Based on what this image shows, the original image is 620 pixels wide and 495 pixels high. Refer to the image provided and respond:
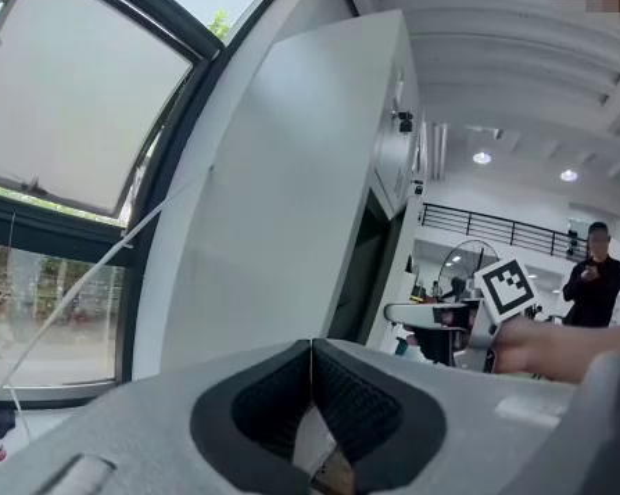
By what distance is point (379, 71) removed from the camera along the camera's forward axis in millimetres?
304

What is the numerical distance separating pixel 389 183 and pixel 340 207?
0.182m

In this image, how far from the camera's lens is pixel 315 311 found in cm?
29.4

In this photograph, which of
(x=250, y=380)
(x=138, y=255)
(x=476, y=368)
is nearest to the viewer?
(x=250, y=380)

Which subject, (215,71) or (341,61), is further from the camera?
(215,71)

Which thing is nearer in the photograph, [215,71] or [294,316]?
[294,316]

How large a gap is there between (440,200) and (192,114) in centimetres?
656.4

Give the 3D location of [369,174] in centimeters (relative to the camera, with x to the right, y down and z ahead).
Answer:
(9.1, -11.3, 30.1)

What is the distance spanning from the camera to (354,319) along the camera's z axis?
1.827ft

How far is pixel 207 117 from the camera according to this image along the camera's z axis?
60.1cm

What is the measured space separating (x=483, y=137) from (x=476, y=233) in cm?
256.6

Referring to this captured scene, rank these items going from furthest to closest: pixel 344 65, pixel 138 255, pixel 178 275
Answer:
pixel 138 255
pixel 178 275
pixel 344 65

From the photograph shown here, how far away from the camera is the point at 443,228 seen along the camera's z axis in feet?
18.195

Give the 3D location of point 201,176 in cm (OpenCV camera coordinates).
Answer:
(-29.9, -19.3, 52.3)

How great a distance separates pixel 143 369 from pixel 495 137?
256.24 inches

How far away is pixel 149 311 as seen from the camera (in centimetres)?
57.4

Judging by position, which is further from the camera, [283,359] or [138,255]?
[138,255]

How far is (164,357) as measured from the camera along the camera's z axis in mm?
494

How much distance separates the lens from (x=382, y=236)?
545 mm

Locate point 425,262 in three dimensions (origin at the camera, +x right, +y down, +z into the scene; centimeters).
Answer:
(343.8, 48.2, 577.3)

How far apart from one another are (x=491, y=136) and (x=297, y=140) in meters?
6.085

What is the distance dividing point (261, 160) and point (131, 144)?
657 mm

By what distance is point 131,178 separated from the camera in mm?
662
